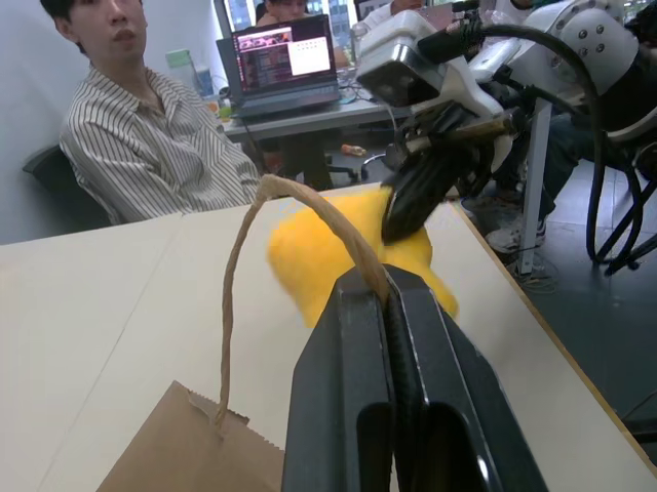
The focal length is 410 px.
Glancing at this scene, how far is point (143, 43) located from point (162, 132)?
0.630 feet

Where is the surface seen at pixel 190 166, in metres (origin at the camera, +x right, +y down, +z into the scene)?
(-0.326, -0.189, 0.942)

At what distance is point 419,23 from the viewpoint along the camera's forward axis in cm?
21.0

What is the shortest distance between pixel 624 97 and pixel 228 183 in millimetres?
862

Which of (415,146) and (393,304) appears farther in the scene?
(415,146)

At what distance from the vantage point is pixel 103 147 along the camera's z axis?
2.753ft

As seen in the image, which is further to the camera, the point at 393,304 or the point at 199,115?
the point at 199,115

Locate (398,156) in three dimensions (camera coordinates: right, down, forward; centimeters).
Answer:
(4.6, -6.1, 27.3)

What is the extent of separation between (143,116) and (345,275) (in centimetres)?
97.5

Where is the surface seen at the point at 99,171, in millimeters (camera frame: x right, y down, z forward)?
(-479, -158, 832)

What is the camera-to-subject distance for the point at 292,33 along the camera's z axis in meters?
1.207

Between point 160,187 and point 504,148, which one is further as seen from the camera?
point 160,187

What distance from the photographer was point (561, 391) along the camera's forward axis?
12.48 inches

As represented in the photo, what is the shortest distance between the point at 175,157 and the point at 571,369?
862mm

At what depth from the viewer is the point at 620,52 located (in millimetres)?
272

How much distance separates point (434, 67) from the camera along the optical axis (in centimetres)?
21.9

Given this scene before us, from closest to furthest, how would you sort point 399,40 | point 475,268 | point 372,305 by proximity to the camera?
1. point 372,305
2. point 399,40
3. point 475,268

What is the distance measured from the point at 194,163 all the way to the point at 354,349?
96.5 centimetres

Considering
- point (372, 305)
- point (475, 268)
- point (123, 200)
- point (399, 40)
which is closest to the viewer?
point (372, 305)

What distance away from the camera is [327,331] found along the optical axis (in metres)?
0.071

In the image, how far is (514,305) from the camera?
40.7 cm

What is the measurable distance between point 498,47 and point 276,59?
109.4 cm

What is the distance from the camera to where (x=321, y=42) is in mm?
1209
